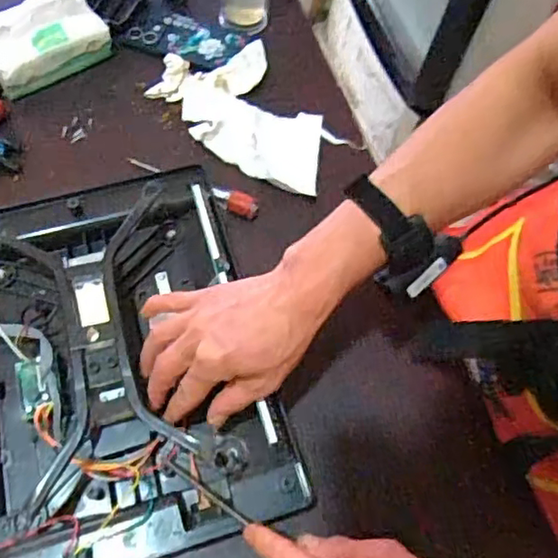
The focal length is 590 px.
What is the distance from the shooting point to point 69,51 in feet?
2.163

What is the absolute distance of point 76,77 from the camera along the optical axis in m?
0.687

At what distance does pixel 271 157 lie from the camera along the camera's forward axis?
2.235 ft

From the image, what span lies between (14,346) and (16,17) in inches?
15.00

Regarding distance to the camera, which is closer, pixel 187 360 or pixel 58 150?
pixel 187 360

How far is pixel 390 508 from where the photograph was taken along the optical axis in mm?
587

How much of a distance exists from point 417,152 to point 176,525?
338 mm

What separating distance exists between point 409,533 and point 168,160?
448 mm

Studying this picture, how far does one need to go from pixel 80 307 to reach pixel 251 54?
0.396 meters

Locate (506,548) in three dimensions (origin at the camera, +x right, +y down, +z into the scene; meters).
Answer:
(0.195, 0.227, 0.569)

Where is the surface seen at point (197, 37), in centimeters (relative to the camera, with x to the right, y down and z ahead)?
(-10.9, -32.4, 73.6)

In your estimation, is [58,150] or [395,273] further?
[58,150]

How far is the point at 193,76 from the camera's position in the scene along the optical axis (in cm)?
69.6

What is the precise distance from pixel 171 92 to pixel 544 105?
17.32 inches

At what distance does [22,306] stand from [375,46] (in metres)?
1.222

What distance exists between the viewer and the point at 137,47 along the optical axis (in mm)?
715

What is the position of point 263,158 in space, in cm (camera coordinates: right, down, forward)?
(-2.0, -14.8, 68.0)

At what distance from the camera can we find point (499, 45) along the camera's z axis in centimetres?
120.3

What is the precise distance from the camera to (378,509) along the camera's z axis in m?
0.588

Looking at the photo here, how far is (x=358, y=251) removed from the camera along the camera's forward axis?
0.438 meters
